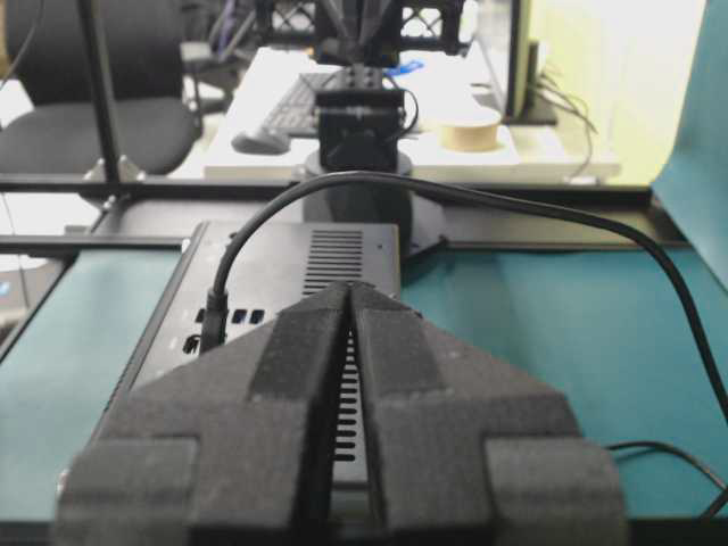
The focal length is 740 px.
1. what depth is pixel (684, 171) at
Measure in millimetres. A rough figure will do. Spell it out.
eight hundred seventy-two millimetres
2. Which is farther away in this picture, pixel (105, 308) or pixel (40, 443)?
pixel (105, 308)
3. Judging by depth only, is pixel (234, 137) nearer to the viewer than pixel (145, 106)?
yes
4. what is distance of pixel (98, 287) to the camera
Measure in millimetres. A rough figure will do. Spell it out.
seven hundred thirty-four millimetres
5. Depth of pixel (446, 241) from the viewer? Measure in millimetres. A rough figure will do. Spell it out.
eight hundred thirty-three millimetres
